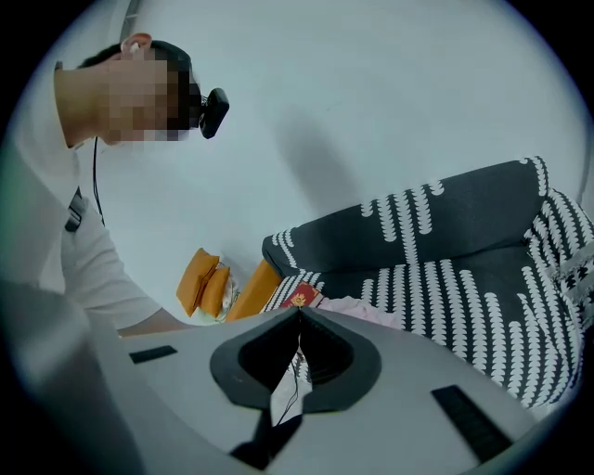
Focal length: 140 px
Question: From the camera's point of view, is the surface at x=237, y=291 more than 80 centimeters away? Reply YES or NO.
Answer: YES

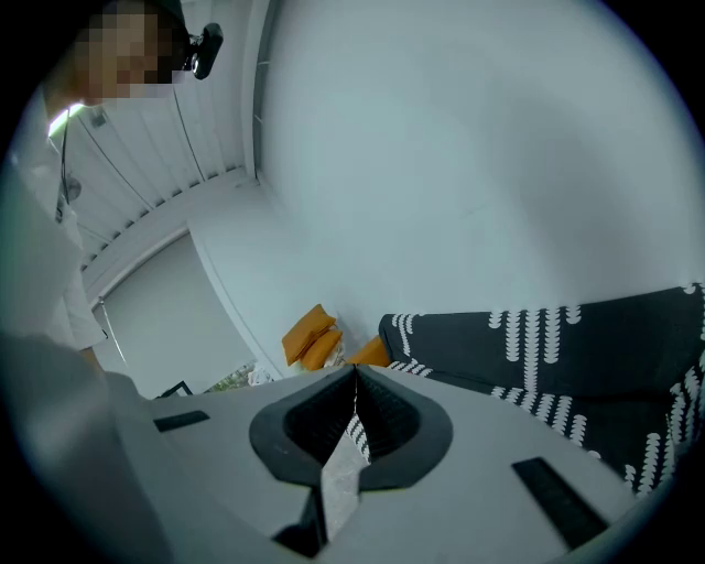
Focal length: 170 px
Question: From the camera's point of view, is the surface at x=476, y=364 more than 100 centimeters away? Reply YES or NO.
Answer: NO

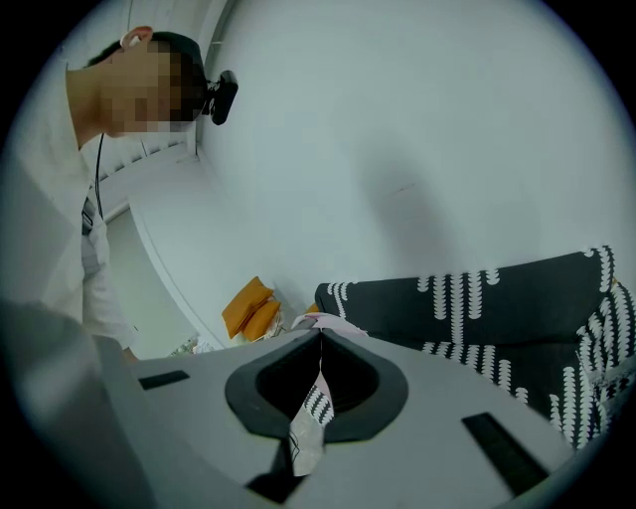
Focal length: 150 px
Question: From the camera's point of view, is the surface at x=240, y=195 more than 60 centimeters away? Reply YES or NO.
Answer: YES

